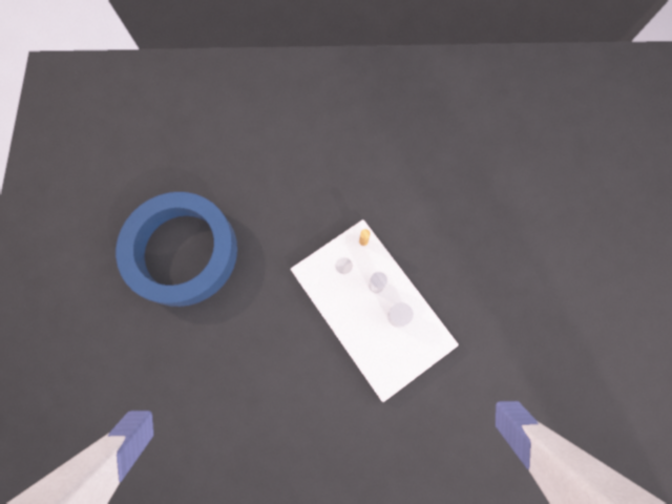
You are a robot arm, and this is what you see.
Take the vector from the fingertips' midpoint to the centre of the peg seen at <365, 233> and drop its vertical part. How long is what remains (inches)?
5.2
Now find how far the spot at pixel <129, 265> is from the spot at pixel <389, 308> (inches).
9.6
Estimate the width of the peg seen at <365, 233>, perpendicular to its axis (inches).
0.4
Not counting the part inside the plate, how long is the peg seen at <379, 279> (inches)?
1.2
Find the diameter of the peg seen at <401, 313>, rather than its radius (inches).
0.8
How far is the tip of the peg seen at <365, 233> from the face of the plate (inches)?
1.0
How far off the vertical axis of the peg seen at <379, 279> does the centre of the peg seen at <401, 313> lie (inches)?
1.4
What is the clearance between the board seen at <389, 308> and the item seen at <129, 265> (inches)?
2.2
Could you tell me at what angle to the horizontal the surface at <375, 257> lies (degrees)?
0
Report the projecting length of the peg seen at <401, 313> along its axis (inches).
0.9
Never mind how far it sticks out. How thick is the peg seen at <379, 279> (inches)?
0.6
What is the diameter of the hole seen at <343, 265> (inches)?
0.7
